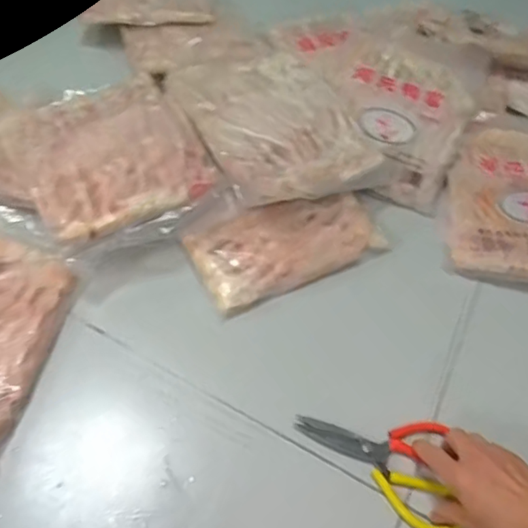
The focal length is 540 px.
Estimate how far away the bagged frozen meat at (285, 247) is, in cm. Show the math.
Opposite edges: (200, 280), (367, 211)
True size ≈ 24.2 cm
Apparent size = √((367 − 200)² + (280 − 211)²) = 181 px
Distance from the camera = focal length × true size ÷ apparent size = 540 × 24.2 ÷ 181 = 72.2 cm
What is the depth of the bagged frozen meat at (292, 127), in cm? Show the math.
Opposite edges: (168, 75), (391, 172)
True size ≈ 35.7 cm
Apparent size = √((391 − 168)² + (172 − 75)²) = 243 px
Distance from the camera = focal length × true size ÷ apparent size = 540 × 35.7 ÷ 243 = 79.3 cm
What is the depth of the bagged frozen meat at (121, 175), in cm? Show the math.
Opposite edges: (1, 199), (202, 140)
True size ≈ 27.8 cm
Apparent size = √((202 − 1)² + (199 − 140)²) = 209 px
Distance from the camera = focal length × true size ÷ apparent size = 540 × 27.8 ÷ 209 = 71.8 cm
